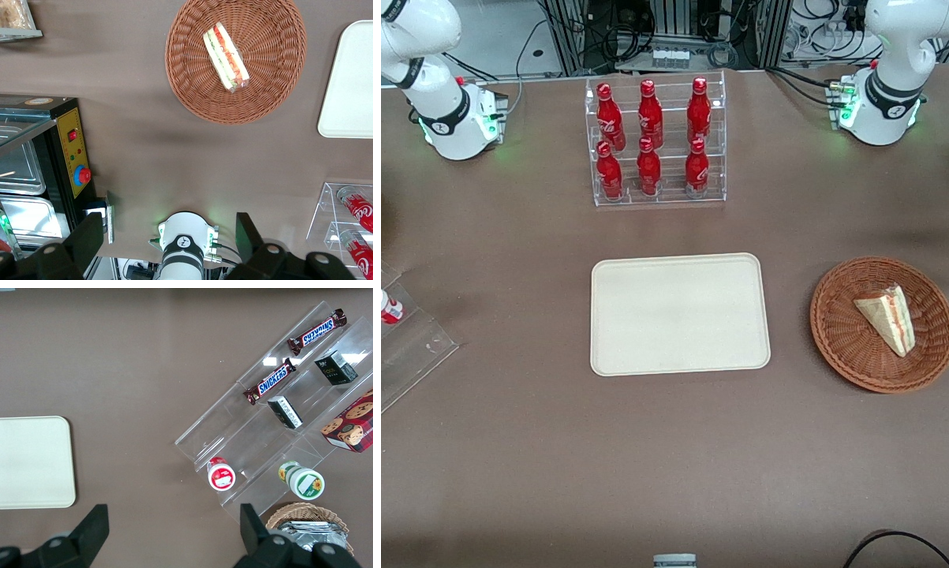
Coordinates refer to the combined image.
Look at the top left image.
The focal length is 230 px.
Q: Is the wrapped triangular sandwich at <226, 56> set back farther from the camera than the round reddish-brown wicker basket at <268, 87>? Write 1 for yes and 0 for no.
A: 0
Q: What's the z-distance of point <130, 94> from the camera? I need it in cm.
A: 58.8 centimetres
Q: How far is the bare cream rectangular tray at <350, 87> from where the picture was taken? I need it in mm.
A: 532 millimetres
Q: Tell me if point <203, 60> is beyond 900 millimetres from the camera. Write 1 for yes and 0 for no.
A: 0
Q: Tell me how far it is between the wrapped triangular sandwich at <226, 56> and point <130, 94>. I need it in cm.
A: 27.2 centimetres
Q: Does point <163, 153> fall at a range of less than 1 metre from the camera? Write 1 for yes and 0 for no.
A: 1
